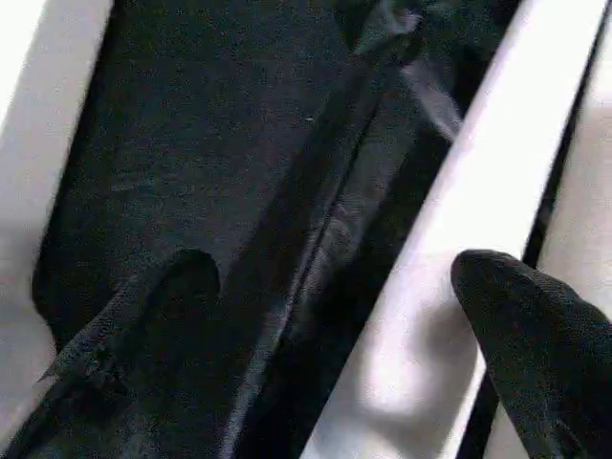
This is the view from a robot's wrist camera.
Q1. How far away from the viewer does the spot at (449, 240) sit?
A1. About 11.0 cm.

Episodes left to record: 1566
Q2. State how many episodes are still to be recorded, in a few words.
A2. 1566 episodes

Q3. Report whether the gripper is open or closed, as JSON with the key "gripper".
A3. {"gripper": "open"}

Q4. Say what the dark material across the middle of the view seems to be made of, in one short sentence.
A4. It seems to be made of black fabric.

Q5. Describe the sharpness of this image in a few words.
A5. Blurry and grainy.

